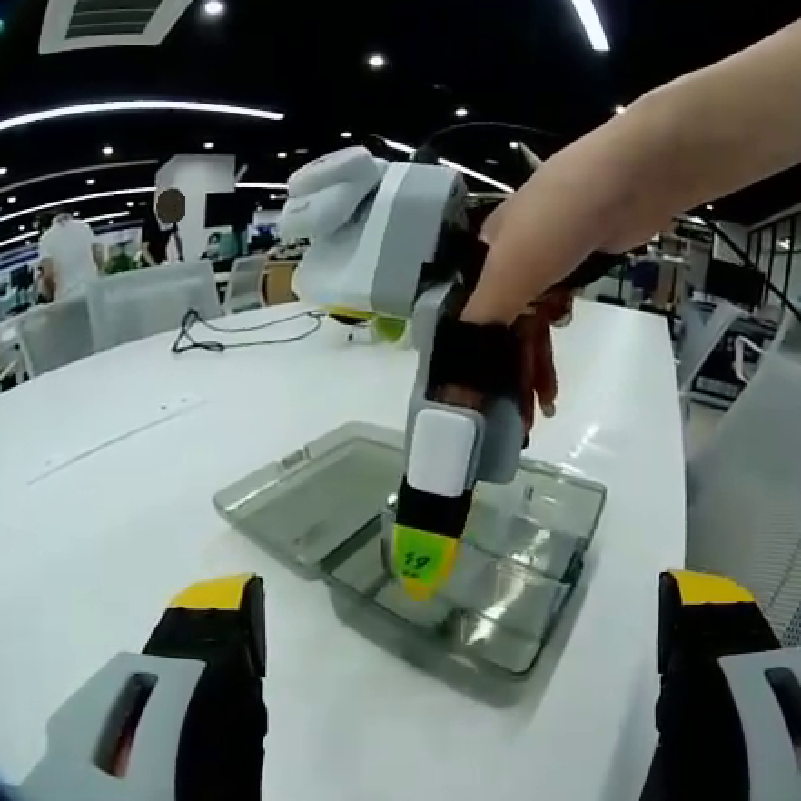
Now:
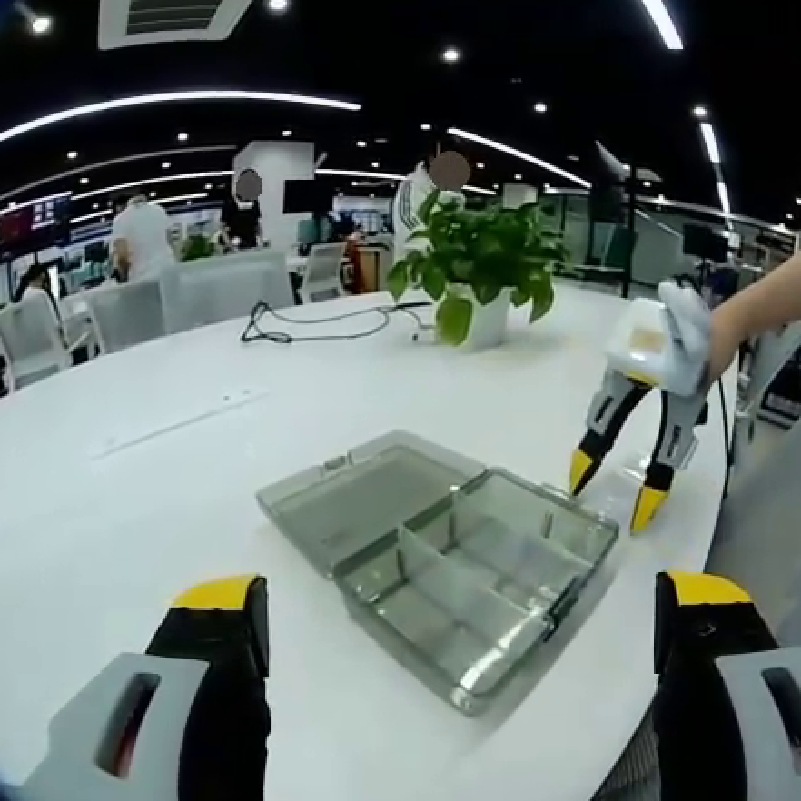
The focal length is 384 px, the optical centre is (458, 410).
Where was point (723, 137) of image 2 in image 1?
hidden
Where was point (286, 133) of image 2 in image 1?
[208, 146]
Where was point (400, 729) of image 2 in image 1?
[429, 736]
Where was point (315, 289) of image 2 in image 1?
[237, 304]
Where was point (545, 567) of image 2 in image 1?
[535, 540]
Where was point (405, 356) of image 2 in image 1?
[343, 356]
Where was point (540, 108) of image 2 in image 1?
[461, 112]
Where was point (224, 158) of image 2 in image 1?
[146, 174]
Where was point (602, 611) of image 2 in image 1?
[601, 576]
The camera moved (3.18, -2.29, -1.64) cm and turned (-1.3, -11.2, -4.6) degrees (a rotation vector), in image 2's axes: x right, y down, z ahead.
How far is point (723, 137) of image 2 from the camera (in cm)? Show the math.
Match in image 1: hidden, so can't triangulate
Estimated depth ≈ 272.4 cm
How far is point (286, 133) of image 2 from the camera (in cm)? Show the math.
Match in image 1: (208, 146)
Lens distortion: too large to triangulate
Estimated depth ≈ 379.7 cm
